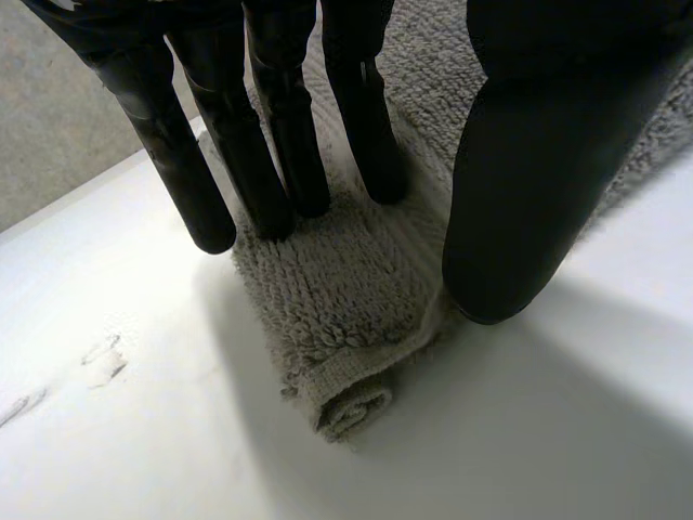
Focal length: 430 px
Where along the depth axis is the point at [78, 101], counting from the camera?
60.6 cm
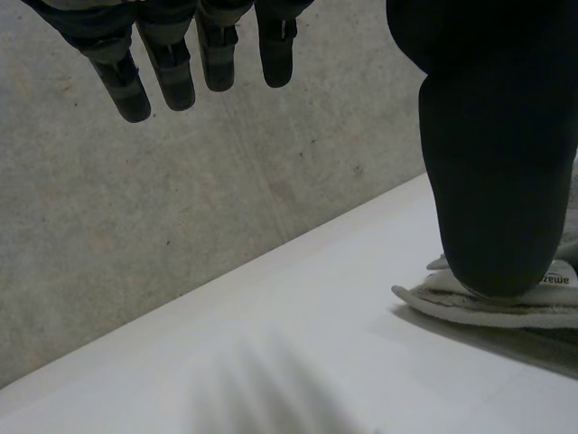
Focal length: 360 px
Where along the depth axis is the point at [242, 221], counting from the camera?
69.2 cm
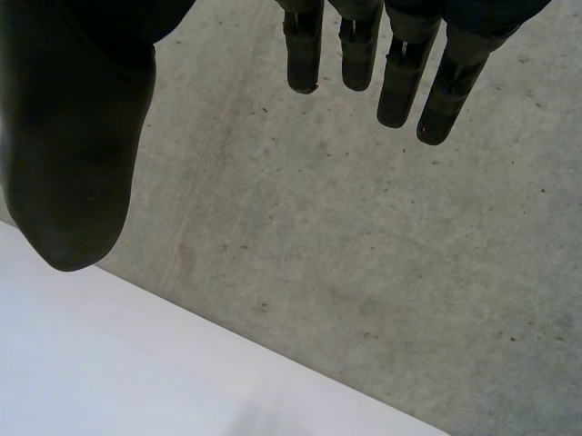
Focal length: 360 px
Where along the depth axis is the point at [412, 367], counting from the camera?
65.8 cm
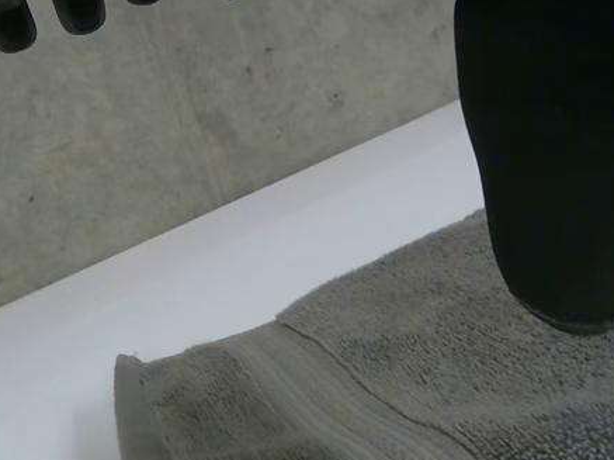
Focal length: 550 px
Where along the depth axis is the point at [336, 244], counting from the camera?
46.9 cm
